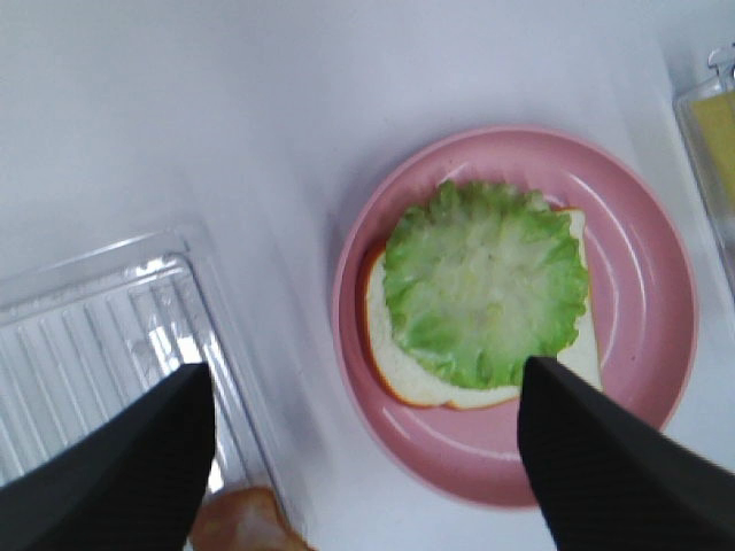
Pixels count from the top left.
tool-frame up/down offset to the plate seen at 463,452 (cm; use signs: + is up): -14.8
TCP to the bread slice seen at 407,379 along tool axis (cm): 15.2
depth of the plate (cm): 32.1
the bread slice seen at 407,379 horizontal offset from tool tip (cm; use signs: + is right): +2.4
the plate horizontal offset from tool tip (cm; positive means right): +5.8
